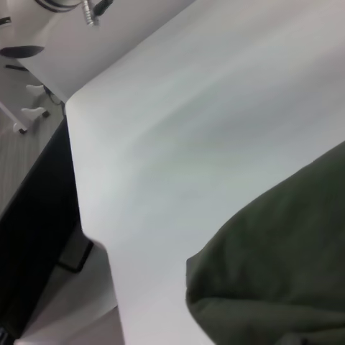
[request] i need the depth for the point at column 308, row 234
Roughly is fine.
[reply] The camera is separated from the point at column 308, row 234 by 27 centimeters.
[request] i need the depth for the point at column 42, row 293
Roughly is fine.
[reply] The camera is separated from the point at column 42, row 293 by 78 centimeters.
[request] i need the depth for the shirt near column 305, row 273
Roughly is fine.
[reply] The camera is separated from the shirt near column 305, row 273 by 26 centimeters.
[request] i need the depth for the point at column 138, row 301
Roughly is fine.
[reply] The camera is separated from the point at column 138, row 301 by 35 centimeters.
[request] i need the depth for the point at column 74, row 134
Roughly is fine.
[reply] The camera is separated from the point at column 74, row 134 by 67 centimeters.
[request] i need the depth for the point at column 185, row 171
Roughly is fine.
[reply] The camera is separated from the point at column 185, row 171 by 44 centimeters.
